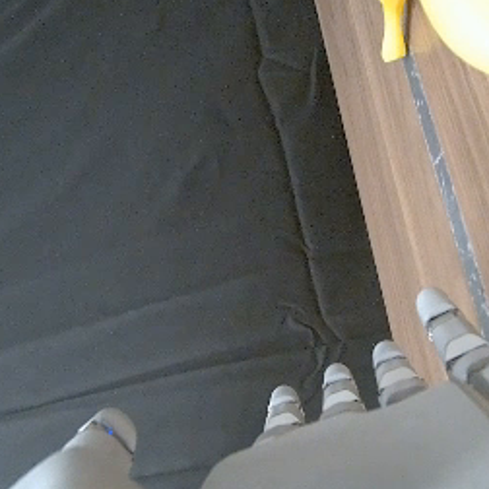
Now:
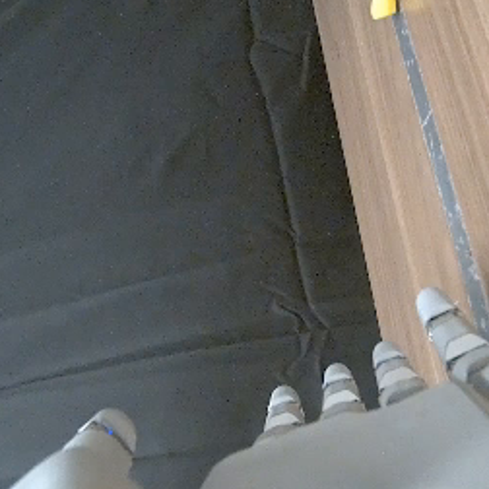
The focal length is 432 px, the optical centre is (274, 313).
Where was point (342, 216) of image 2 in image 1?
[353, 230]
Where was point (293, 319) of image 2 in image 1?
[309, 333]
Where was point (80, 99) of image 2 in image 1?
[95, 122]
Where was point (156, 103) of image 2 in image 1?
[168, 124]
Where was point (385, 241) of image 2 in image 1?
[398, 261]
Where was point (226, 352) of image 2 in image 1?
[244, 367]
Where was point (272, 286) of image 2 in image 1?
[287, 301]
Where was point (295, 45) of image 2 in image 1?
[303, 61]
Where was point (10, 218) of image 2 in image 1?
[32, 241]
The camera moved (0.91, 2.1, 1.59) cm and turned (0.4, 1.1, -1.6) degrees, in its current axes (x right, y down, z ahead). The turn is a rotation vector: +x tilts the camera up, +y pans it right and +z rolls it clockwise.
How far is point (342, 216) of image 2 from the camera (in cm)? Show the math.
In image 1: (353, 230)
Lens distortion: small, but non-square pixels can throw off triangulation
Depth by eye ~ 54.0 cm
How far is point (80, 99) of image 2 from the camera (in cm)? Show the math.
In image 1: (95, 122)
Lens distortion: small, but non-square pixels can throw off triangulation
Depth by eye ~ 64.9 cm
